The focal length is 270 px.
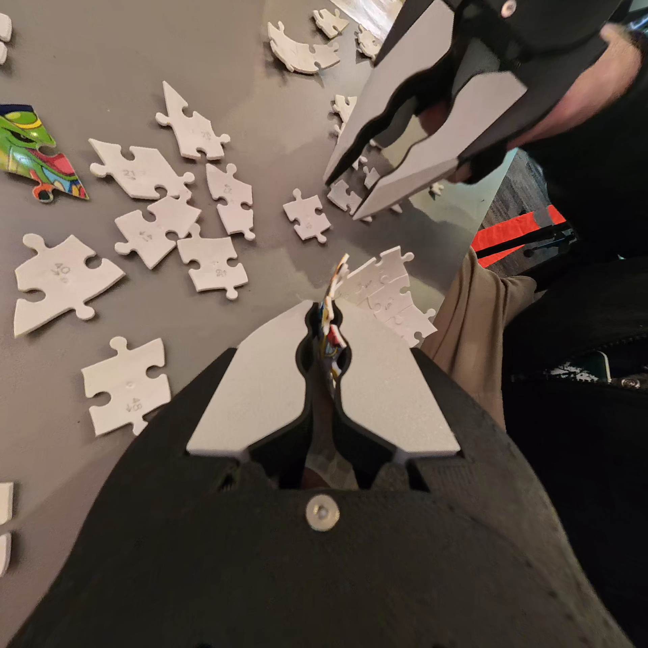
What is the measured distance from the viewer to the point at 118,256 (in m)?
0.120

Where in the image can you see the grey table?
[245,87]

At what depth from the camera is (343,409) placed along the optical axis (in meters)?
0.072

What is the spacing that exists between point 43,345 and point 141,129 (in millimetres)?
113

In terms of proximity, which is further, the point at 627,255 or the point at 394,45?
the point at 627,255

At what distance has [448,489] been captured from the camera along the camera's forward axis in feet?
0.183

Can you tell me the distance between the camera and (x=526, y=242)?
879 millimetres

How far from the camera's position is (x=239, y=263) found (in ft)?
0.481

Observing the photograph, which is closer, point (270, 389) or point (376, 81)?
point (270, 389)

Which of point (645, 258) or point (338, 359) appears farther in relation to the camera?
point (645, 258)

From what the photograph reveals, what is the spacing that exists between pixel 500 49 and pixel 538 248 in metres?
2.501

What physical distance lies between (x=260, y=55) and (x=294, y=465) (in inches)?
10.62

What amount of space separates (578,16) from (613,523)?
0.288 m

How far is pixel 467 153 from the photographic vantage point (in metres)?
0.146

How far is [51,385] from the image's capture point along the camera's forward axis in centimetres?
10.0

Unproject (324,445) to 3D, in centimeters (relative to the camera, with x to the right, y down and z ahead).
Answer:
(0.0, 6.8, 15.3)

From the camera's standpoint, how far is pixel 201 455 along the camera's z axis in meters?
0.062

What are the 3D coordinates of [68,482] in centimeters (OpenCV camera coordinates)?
(-9.1, 5.6, 9.6)
